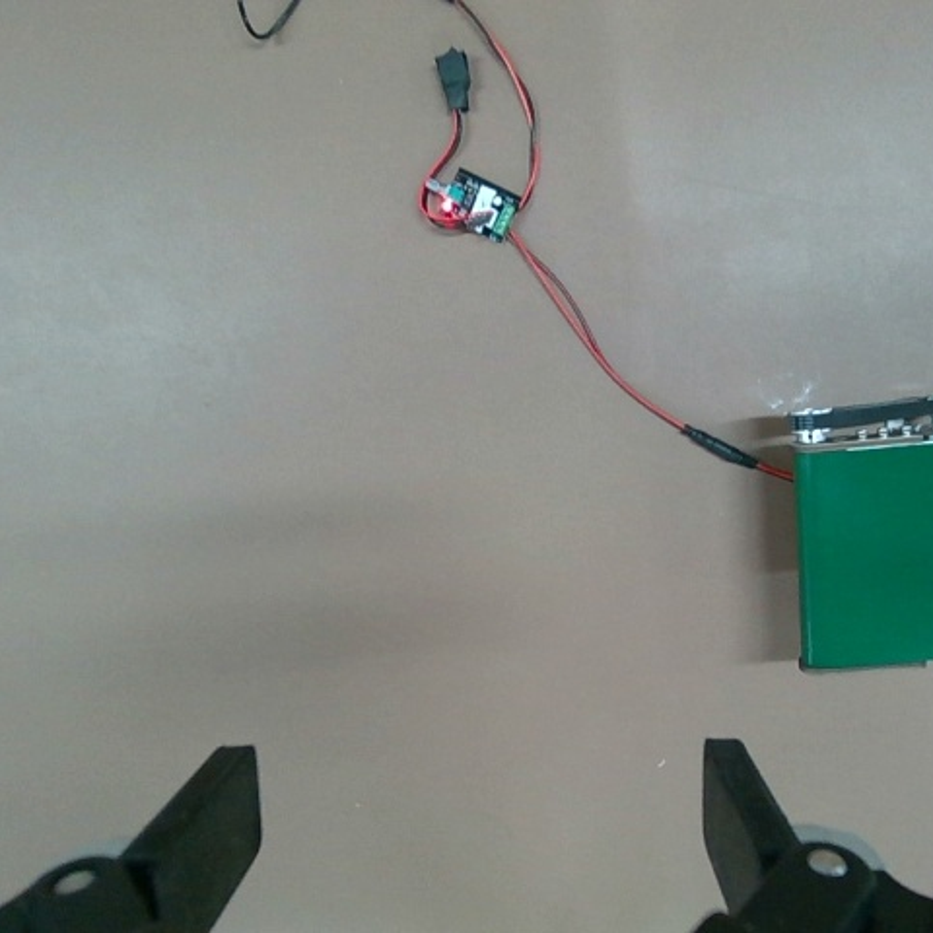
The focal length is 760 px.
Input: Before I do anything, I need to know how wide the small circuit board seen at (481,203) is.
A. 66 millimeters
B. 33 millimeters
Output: B.
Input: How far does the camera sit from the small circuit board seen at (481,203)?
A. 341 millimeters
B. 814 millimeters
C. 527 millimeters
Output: C.
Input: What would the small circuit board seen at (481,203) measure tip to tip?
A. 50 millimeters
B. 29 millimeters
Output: A.
